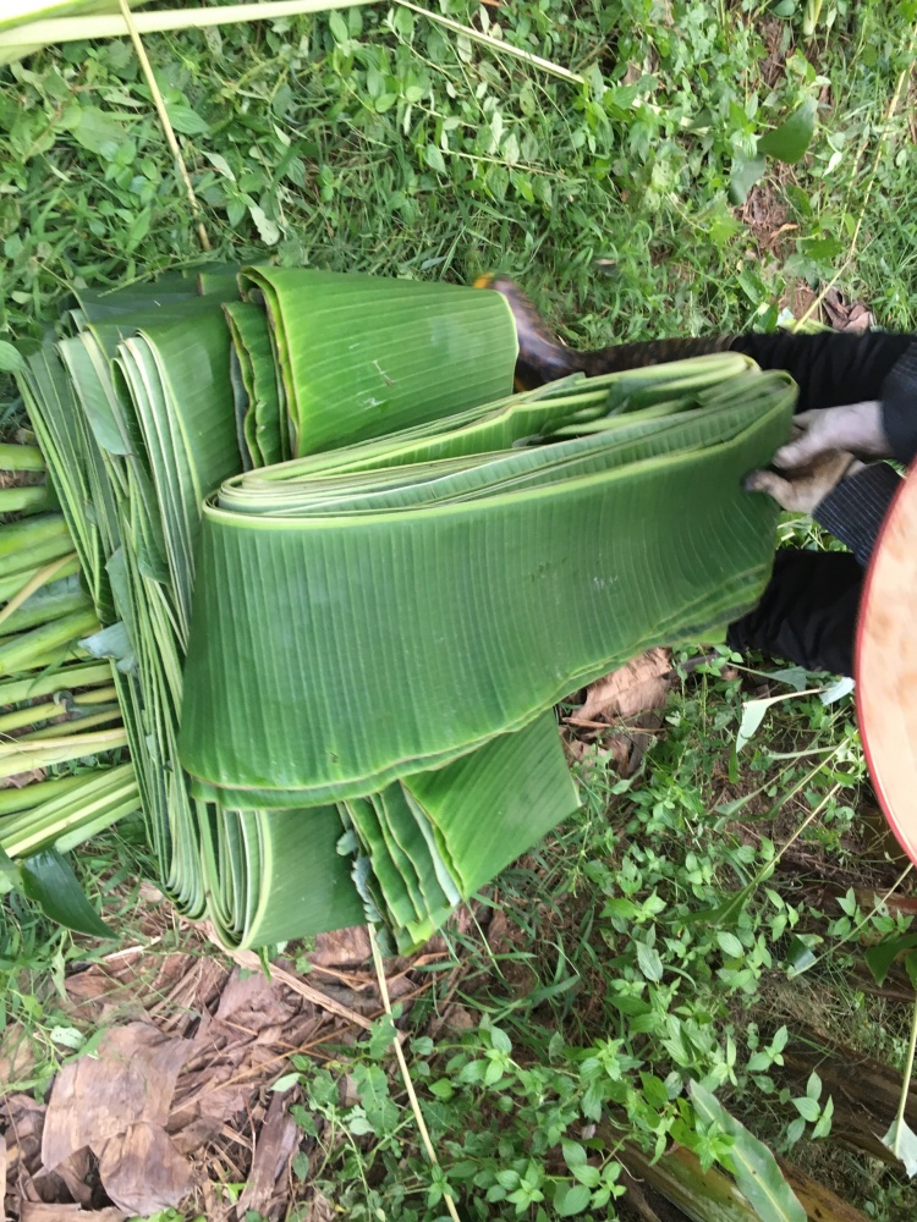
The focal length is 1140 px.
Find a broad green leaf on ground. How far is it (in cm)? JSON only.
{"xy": [60, 893], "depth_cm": 99.4}
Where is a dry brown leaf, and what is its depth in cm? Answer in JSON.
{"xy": [113, 1090], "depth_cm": 112.5}
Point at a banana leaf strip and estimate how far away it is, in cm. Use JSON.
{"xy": [465, 592], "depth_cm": 84.4}
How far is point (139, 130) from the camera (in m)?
0.99
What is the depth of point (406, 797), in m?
0.93
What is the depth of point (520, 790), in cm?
101.8
